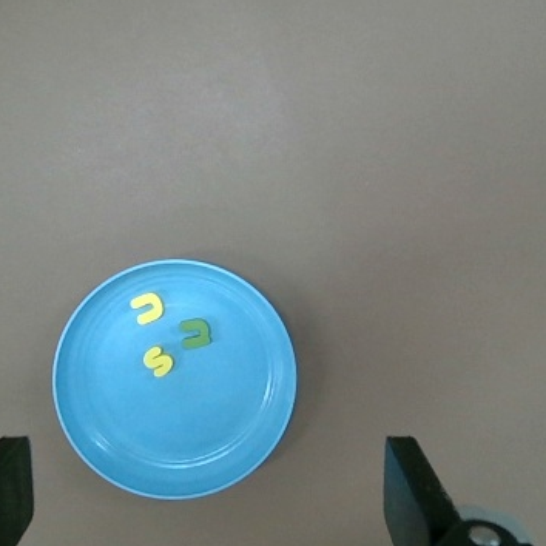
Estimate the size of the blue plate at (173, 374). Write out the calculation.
Real size ≈ 19.7 cm
Edge pixels: (89, 464), (259, 294)
Size in pixels = √((259 - 89)² + (464 - 294)²) = 240 px
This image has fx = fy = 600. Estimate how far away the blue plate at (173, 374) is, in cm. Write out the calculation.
Distance from the camera = focal length × real size / size in pixels = 600 × 19.7 / 240 = 49.2 cm
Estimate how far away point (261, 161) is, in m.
0.508
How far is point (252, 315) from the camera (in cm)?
50.0
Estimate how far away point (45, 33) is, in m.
0.494
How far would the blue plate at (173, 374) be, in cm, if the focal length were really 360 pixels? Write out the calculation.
Distance from the camera = focal length × real size / size in pixels = 360 × 19.7 / 240 = 29.6 cm
